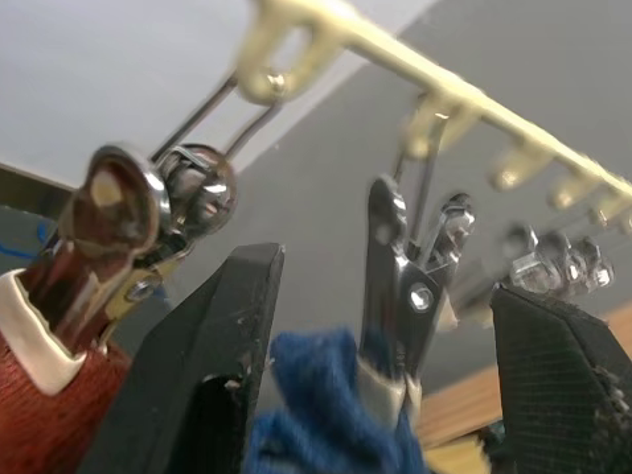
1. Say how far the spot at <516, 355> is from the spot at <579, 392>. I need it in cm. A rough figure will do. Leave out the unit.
2
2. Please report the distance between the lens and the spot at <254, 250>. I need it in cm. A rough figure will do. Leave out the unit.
9
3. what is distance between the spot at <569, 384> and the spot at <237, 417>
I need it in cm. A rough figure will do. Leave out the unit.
5
